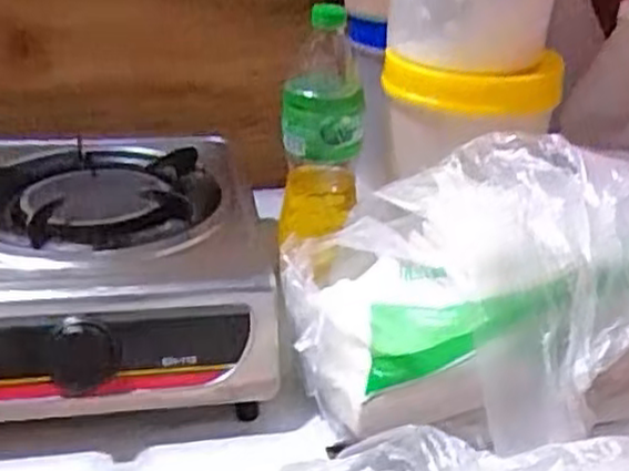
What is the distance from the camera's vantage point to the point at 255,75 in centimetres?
104.2

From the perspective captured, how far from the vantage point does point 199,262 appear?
695 mm

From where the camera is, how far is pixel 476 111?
2.437 ft

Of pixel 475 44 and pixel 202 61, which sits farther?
pixel 202 61

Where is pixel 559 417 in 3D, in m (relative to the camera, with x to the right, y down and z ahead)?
(0.175, 0.130, 0.592)

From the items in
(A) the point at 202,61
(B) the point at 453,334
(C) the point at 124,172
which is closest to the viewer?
(B) the point at 453,334

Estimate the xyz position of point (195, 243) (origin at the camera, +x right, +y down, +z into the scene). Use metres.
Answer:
(-0.099, 0.007, 0.698)

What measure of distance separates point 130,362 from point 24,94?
580 mm

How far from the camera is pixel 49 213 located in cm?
72.3

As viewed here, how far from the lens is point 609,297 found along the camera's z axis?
58.4cm

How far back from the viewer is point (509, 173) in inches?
24.40

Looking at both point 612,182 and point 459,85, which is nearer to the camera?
point 612,182

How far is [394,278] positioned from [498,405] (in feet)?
0.414

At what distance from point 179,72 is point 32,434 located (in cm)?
52.5

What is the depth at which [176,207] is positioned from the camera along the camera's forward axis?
0.739 m

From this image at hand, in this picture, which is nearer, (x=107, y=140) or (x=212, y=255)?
(x=212, y=255)

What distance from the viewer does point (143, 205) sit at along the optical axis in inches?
29.74

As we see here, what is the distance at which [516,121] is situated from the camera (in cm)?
73.9

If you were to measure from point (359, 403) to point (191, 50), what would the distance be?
0.514 metres

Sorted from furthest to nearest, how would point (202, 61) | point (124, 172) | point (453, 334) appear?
point (202, 61) > point (124, 172) > point (453, 334)

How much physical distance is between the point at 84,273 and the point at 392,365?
0.247 metres

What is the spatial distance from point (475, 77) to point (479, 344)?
24.8cm

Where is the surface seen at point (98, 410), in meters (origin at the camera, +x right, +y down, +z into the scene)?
(-0.161, 0.131, 0.624)
